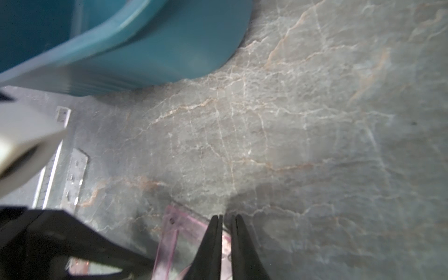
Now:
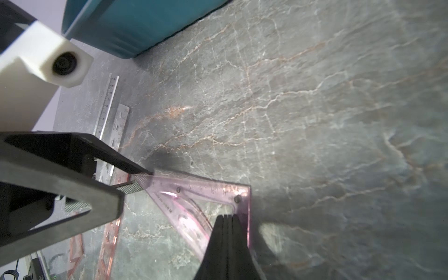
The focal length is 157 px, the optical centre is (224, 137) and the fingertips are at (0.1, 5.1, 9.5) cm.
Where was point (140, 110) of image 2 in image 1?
[103, 166]
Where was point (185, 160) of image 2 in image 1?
[161, 246]
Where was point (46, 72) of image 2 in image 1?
out of view
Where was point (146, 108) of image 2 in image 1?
[110, 166]
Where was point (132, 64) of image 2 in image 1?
[88, 100]
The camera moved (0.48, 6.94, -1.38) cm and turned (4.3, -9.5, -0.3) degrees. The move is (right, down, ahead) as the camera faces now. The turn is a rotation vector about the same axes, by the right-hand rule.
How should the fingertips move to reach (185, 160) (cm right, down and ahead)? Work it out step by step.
Same point in image 1: (161, 246)
Lens distortion: small
Corrected for the turn = (161, 246) rotated by (-4.3, 9.5, 0.3) degrees = (186, 258)
Parallax in y = 258 − 160 = 98 px
Pixels from centre = 258 − 137 = 121 px
Depth = (focal length × move down − pixels from centre × move ahead) / parallax = (157 × 6.94 − 121 × (-1.38)) / 98 = (1089.58 − (-166.98)) / 98 = 1256.56 / 98 = 12.8 cm
Right of the camera = (x − centre x) × depth / focal length = (185 − 224) × 12.8 / 157 = -3.2 cm
Down from the camera = (y − centre y) × depth / focal length = (160 − 137) × 12.8 / 157 = 1.9 cm
From the fingertips = (right, down, depth) − fingertips = (-3.2, 1.9, 12.8) − (0.1, 5.1, 9.5) = (-3.3, -3.2, 3.3) cm
Between the fingers? no
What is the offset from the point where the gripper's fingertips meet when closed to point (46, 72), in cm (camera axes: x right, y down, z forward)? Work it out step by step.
Same point in image 1: out of view, so can't triangulate
Depth ≈ 9.6 cm
Right of the camera ≈ -11.0 cm
Down from the camera ≈ -3.7 cm
From the fingertips = (right, down, depth) − fingertips = (-11.0, -3.7, 9.6) − (0.1, 5.1, 9.5) = (-11.1, -8.8, 0.1) cm
Between the fingers? no
